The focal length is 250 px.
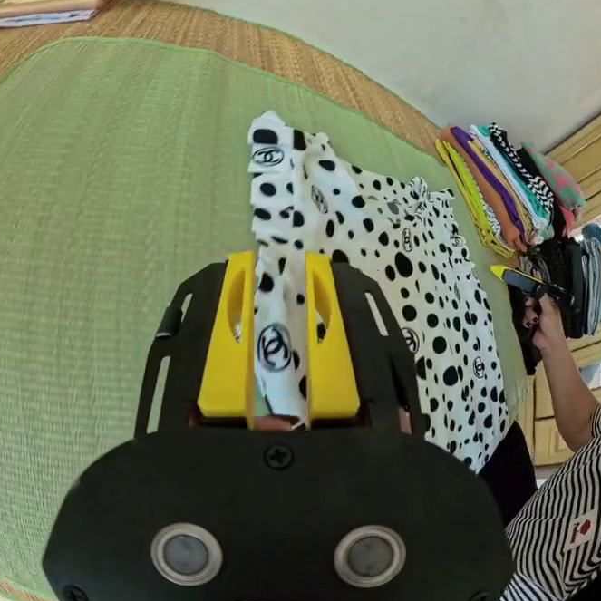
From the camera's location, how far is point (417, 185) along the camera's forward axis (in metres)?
0.414

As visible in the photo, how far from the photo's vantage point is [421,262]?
0.348 meters

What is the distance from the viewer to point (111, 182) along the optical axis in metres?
0.159

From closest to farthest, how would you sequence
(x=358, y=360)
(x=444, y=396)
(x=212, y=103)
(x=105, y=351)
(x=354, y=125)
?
(x=358, y=360) < (x=105, y=351) < (x=212, y=103) < (x=444, y=396) < (x=354, y=125)

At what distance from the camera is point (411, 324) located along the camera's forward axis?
30.0 cm

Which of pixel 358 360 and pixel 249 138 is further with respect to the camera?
pixel 249 138

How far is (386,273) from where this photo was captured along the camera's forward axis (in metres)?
0.297

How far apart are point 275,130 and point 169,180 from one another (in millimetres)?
122

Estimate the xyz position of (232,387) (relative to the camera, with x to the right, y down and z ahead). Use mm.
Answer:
(-19, 25, 69)

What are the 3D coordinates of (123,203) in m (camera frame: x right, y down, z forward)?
(-0.142, -0.074, 0.163)

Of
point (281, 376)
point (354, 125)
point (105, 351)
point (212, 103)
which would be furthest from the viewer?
point (354, 125)

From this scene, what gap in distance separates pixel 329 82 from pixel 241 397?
554mm

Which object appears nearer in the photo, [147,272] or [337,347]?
[337,347]

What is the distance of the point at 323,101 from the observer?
343 mm

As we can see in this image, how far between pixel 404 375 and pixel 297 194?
20.7 cm

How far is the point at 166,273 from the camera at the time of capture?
0.569 feet

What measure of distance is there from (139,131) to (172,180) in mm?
70

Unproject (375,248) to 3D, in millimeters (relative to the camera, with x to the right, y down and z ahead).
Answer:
(91, -60, 295)

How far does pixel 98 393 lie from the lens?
0.433 feet

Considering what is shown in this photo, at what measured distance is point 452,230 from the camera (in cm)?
44.6

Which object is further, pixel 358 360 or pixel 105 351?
pixel 105 351

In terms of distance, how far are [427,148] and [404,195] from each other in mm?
322

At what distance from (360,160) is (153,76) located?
313 millimetres
